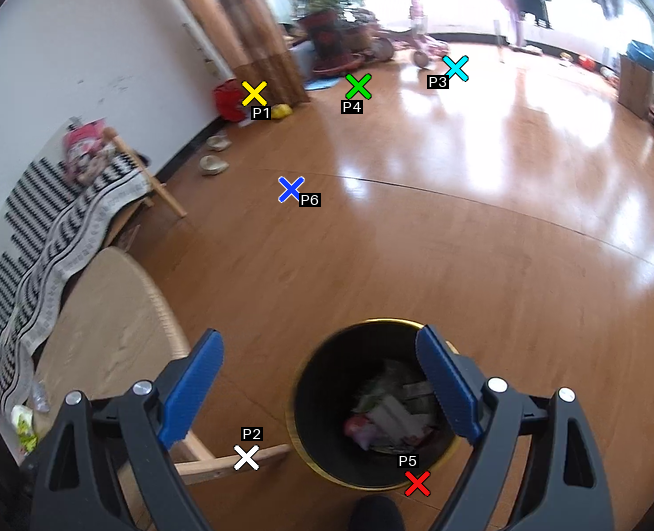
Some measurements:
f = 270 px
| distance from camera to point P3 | 4 feet. |
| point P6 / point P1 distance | 4 feet. |
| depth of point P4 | 5 feet. |
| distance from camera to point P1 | 6 feet. |
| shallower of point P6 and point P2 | Point P2. |
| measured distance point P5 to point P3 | 7 feet. |
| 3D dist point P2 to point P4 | 6 feet. |
